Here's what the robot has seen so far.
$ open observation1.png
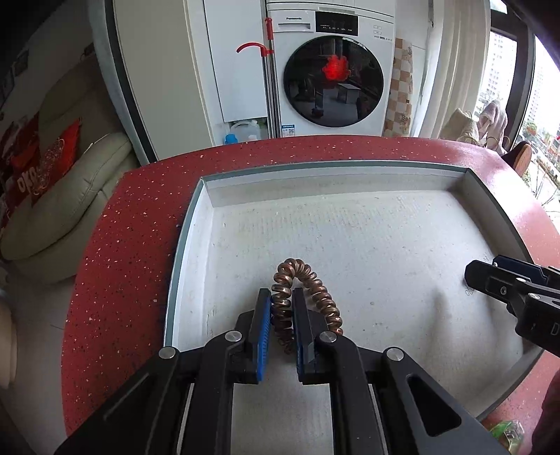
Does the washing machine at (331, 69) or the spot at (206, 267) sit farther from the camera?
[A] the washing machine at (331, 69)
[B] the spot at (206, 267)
A

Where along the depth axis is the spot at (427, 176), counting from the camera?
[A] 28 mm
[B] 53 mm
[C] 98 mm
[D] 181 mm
D

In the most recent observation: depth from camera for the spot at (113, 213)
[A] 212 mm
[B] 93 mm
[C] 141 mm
A

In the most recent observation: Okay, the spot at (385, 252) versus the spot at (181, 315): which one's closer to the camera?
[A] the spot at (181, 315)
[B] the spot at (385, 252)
A

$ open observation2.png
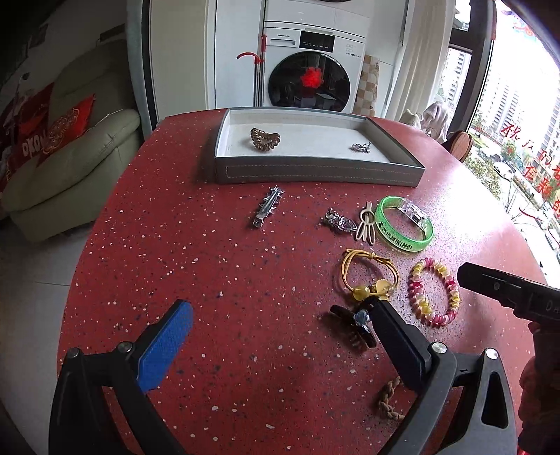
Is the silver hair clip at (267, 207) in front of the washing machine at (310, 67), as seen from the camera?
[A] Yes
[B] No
A

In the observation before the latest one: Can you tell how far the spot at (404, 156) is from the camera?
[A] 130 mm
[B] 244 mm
B

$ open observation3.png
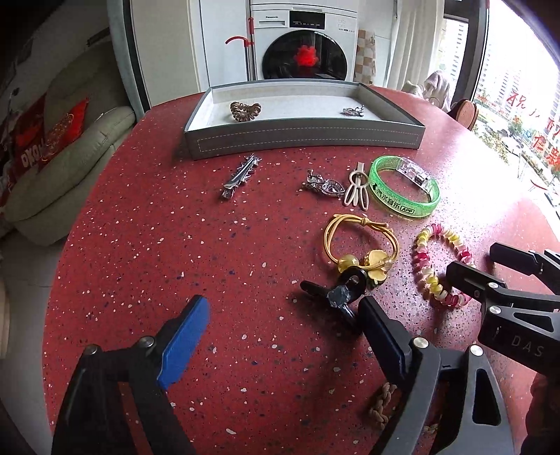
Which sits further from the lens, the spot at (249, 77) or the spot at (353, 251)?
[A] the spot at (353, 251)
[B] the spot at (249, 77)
B

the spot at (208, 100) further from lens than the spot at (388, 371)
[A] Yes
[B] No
A

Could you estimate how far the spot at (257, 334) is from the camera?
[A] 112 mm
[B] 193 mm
A

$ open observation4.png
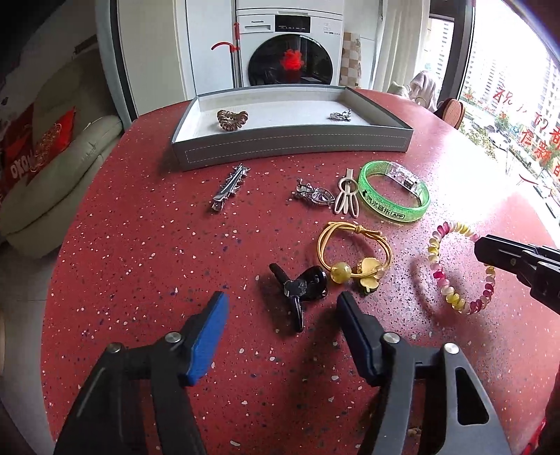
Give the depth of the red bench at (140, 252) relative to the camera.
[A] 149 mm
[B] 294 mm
A

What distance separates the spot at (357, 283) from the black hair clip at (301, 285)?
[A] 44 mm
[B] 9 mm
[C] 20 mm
A

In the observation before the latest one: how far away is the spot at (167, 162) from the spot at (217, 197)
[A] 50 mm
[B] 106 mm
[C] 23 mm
B

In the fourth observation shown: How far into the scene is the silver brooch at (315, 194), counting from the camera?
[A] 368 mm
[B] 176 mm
B

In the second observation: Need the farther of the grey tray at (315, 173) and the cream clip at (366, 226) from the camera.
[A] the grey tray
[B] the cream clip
A

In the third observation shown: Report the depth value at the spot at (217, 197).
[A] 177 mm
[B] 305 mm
A

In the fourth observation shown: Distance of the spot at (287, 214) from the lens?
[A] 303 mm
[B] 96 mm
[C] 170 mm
C

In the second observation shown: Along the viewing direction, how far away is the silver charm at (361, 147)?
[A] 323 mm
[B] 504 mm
A

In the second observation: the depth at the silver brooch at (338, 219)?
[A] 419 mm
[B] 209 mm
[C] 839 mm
B

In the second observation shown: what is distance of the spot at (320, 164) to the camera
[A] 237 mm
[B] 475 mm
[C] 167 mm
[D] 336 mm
A

